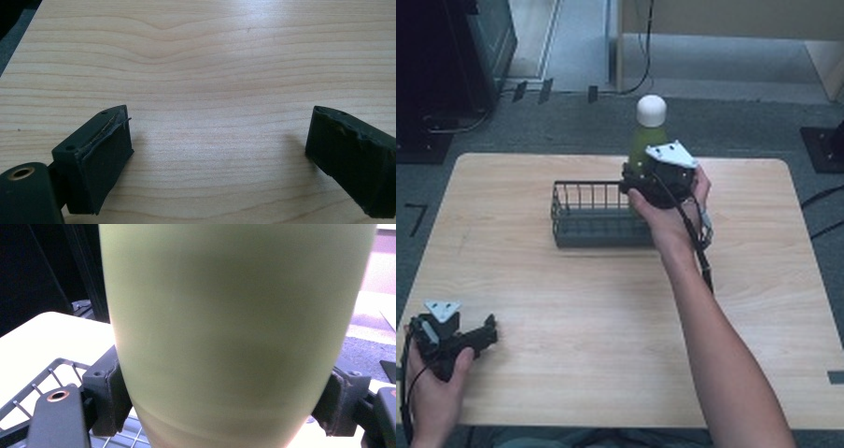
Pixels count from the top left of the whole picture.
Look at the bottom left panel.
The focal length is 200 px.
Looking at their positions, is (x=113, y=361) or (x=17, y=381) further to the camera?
(x=17, y=381)

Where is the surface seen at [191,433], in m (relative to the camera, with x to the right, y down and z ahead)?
(-0.002, 0.031, 0.065)

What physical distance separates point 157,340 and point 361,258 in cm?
5.1

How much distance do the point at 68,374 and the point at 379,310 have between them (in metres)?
1.997

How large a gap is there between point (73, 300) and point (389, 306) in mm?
2268

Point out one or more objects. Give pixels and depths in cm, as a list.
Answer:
- green bottle [233,331]: 4.6 cm

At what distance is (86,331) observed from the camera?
426 millimetres

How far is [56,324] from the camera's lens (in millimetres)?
447

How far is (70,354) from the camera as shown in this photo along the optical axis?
37.7 centimetres

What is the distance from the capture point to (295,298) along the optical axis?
43 mm

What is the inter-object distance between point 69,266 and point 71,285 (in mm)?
118

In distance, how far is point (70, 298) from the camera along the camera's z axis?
1327mm

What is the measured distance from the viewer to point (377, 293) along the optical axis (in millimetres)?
1422

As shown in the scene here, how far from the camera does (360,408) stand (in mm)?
69

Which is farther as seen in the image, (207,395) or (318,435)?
(318,435)

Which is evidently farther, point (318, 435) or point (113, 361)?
point (318, 435)

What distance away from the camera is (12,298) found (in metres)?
0.955

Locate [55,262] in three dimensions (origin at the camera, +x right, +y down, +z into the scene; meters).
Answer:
(-0.793, -0.414, 1.127)
